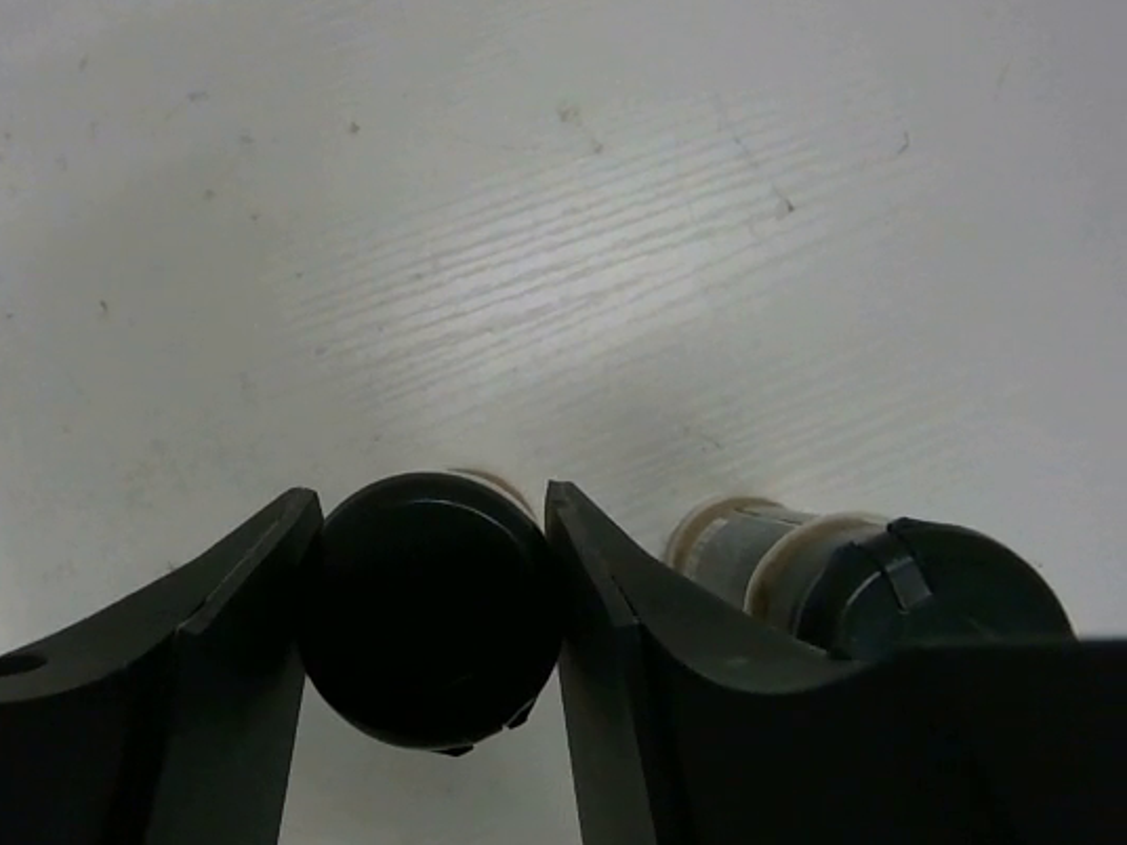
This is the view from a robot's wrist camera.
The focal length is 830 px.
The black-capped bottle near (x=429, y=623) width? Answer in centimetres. 3.7
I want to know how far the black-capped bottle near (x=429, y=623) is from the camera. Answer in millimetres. 120
